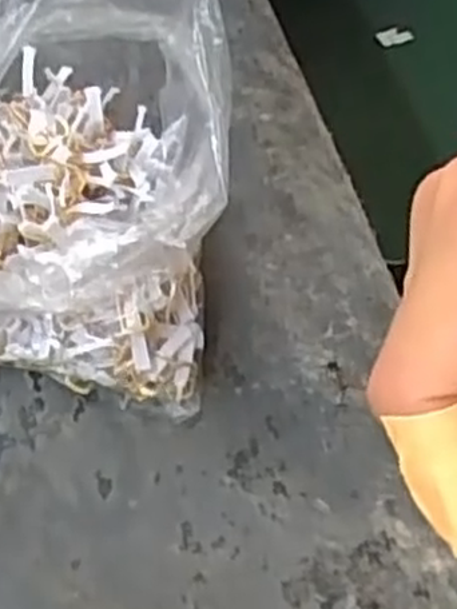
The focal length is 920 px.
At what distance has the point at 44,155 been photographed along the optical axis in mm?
343

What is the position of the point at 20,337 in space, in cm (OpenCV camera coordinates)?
(-7.9, 1.2, 34.2)

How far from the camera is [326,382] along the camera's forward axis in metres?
0.372

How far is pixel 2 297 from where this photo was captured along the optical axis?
0.304 m

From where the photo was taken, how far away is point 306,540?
0.342 metres

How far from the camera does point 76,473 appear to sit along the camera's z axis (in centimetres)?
35.1

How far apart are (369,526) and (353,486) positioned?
1.5cm

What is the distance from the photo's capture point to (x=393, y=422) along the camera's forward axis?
0.587 feet

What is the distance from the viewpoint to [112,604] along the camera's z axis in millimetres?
328

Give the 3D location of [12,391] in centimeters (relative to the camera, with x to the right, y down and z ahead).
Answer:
(-8.7, 3.5, 36.3)

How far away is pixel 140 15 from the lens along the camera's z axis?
36.7 cm

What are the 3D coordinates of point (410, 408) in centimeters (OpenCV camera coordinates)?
(3.3, 1.9, 17.7)

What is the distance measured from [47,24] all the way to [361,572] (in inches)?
9.54

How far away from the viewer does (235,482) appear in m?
0.351
